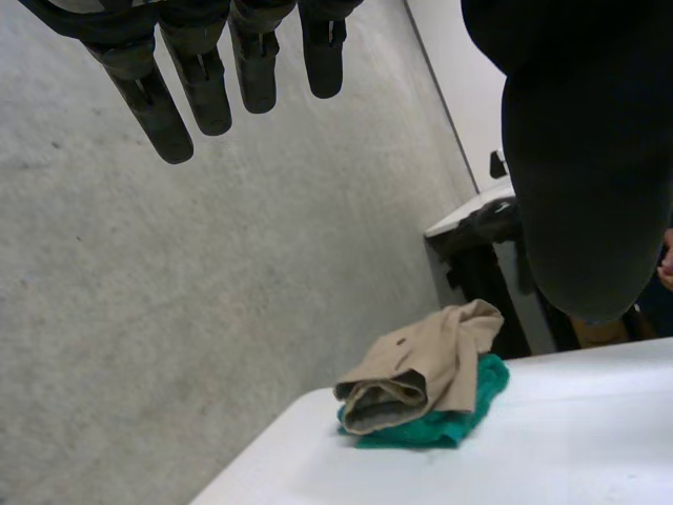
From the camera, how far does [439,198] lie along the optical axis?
6.583ft

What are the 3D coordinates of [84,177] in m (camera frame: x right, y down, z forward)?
(-0.406, -0.127, 0.658)

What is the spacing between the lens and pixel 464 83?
2.396m

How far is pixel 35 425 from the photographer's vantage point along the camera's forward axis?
0.518m

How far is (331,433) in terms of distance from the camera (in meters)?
0.668

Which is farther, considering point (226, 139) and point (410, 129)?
point (410, 129)

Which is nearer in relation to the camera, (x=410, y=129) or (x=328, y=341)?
(x=328, y=341)

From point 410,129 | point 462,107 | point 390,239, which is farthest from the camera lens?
point 462,107

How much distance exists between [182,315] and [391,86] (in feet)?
5.121

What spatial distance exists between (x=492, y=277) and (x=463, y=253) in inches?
6.32

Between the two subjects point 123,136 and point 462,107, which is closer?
point 123,136

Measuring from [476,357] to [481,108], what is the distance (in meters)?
2.200

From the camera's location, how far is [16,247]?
556 mm

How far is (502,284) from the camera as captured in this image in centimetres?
175.8

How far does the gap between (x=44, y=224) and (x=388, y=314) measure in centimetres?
95.3

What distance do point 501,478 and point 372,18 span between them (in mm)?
2063

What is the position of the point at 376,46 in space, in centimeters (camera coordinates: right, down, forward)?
(18.2, -96.8, 189.9)

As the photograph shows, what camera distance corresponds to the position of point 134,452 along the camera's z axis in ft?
1.975

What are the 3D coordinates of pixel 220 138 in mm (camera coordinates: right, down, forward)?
(-264, -266, 928)

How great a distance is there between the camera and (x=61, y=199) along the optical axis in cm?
62.0

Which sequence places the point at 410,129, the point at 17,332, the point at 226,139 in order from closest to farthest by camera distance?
the point at 17,332 → the point at 226,139 → the point at 410,129

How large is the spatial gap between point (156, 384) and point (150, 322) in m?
0.100

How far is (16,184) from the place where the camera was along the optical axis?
0.578 meters
